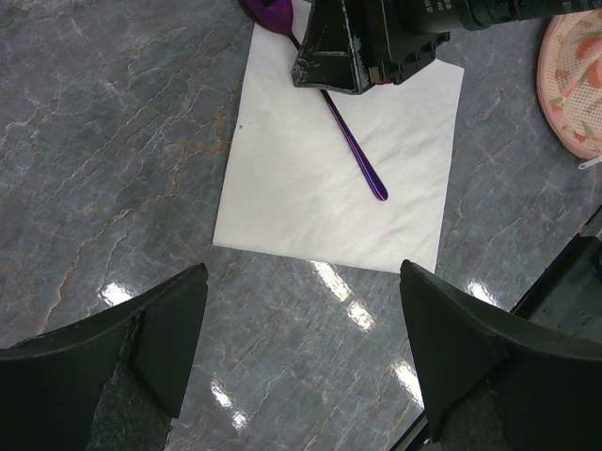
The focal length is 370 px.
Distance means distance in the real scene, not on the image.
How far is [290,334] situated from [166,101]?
19.8 cm

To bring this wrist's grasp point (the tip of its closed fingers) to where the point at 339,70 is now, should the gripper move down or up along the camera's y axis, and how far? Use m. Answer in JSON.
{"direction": "up", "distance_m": 0.122}

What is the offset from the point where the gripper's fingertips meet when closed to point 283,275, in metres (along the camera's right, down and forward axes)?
(-0.016, 0.020, 0.143)

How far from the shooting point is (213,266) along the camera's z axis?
0.273m

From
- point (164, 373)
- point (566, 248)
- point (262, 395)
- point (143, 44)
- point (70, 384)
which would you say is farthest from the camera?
point (566, 248)

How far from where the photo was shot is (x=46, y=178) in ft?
0.775

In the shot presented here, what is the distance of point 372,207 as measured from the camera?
0.317m

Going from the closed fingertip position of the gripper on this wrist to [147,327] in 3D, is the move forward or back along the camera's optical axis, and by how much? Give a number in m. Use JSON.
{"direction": "back", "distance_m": 0.056}

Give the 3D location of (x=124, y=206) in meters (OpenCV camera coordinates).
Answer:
(-0.125, -0.014, 0.252)

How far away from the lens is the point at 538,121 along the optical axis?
15.36 inches

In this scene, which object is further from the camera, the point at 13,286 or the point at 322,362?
the point at 322,362

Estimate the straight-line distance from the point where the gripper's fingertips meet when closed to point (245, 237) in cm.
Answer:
13.9

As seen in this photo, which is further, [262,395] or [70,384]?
[262,395]

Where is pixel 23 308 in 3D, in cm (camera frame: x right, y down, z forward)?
(-18.0, 5.2, 23.2)

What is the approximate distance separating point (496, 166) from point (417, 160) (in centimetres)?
9.8

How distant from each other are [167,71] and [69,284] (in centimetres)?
16.1

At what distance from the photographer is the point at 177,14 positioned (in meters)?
0.263

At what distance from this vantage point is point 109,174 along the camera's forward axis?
9.79 inches

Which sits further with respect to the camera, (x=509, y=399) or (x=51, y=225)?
(x=51, y=225)

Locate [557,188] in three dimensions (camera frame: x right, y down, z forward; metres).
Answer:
(0.275, -0.042, 0.401)

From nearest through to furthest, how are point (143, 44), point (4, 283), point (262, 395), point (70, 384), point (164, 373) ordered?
point (70, 384) → point (164, 373) → point (4, 283) → point (143, 44) → point (262, 395)

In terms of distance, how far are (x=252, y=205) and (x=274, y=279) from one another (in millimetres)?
60

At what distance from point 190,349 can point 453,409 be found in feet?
0.278

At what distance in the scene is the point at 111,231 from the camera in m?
0.249

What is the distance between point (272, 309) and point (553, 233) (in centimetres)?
32.1

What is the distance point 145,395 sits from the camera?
9.4 cm

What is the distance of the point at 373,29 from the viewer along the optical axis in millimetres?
197
